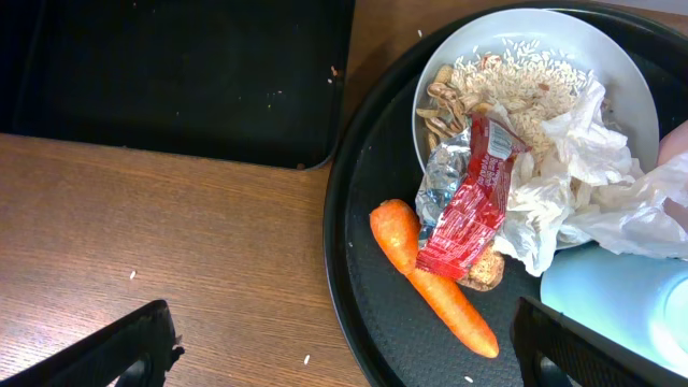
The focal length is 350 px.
**closest to fingertips? the carrot located at (395, 226) / the white plate located at (564, 33)**
The carrot

**Sideways and up-down adjustment to point the claw at the round black tray located at (410, 354)? Answer in millimetres. Roughly is fine.**
Right 48 mm, down 145 mm

**whats the distance gripper tips -> the red wrapper located at (471, 218)
Answer in millimetres. Roughly is fine.**
About 139 mm

**What's the along-axis gap between the gripper tips and the round black tray located at (410, 354)? Answer in millimetres. Roughly is fine.**
About 107 mm

